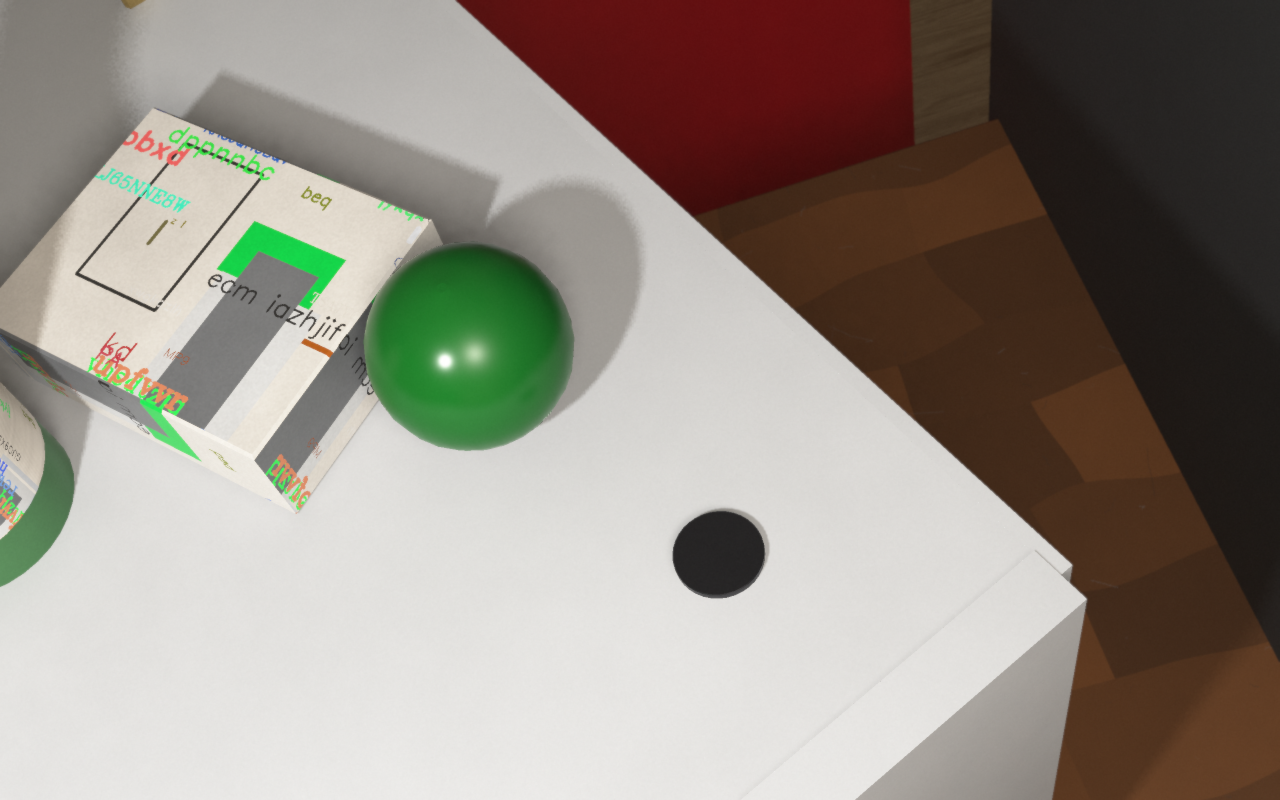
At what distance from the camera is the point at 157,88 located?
0.45m

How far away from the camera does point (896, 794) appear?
0.34 m

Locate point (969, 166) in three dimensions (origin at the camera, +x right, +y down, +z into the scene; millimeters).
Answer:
(159, -112, 781)

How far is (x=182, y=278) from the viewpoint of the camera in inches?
14.91

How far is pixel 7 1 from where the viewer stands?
480 mm

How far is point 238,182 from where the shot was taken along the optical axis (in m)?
0.39

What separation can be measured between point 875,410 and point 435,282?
0.10m

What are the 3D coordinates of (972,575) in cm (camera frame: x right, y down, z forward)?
(7.0, 3.7, 33.9)

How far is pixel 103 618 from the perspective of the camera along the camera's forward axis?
369 millimetres

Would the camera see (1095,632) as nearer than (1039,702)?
No

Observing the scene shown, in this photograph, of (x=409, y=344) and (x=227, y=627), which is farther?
(x=227, y=627)

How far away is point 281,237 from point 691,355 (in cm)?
10.0

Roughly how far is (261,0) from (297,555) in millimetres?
179

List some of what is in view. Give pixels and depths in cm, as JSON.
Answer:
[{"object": "coin", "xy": [718, 554], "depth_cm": 34.9}]

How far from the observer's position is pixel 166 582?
1.217 feet

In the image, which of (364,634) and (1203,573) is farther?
(1203,573)

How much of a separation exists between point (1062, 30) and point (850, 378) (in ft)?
1.12

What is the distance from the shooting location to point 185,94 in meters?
0.45
